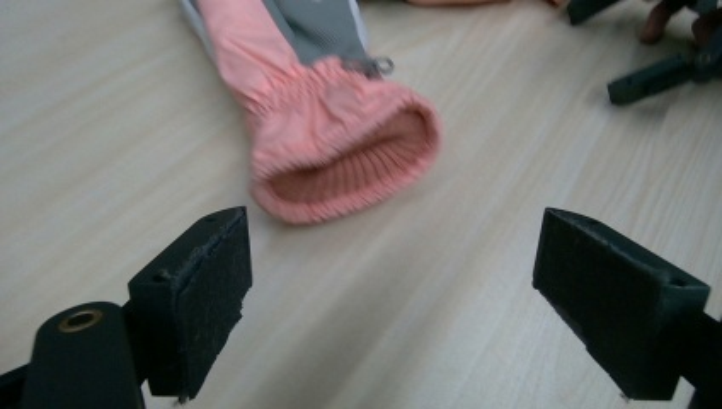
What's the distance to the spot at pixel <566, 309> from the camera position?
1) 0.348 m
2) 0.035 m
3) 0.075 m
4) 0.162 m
3)
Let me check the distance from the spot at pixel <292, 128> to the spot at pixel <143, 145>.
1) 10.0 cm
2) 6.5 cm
1)
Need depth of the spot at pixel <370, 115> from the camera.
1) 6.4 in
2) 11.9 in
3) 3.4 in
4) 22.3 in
1)
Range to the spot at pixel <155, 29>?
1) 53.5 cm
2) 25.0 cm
2)
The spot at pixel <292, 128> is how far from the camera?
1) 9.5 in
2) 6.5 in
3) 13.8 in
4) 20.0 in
2)
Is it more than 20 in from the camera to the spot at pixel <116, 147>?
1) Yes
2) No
2)
